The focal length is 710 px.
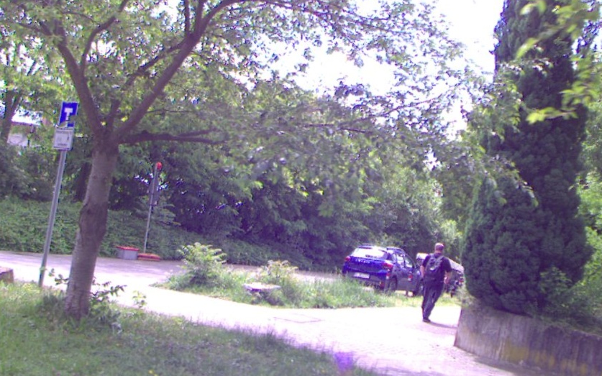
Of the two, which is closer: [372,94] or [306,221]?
[372,94]

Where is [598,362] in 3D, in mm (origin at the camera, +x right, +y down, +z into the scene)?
(3986, 2253, 9323)

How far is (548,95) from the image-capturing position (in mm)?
11065

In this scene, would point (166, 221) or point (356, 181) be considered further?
point (166, 221)

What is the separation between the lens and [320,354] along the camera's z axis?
836 cm

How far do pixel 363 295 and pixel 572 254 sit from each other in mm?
7587

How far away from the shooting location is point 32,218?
20232 millimetres

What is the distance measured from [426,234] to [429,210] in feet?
7.00

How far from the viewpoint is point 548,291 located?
1052 centimetres

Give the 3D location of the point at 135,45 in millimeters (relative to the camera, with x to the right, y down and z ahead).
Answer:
(-2112, -1748, 9244)

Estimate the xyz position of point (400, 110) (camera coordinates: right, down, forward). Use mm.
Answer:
(1288, -954, 9166)

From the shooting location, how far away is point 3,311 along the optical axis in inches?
313

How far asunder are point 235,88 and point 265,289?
633 centimetres

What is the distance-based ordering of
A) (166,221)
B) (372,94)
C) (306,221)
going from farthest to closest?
(306,221) > (166,221) > (372,94)

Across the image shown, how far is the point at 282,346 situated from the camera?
8.59 m

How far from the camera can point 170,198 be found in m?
29.0

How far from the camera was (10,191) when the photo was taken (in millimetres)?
21589

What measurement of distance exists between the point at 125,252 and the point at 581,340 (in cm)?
1528

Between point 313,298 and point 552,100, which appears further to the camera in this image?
point 313,298

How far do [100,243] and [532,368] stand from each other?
251 inches

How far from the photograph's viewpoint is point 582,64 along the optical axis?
3.34 metres

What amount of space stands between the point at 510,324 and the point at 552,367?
1017 mm

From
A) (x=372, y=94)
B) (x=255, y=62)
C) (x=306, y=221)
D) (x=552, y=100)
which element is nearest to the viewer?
(x=372, y=94)
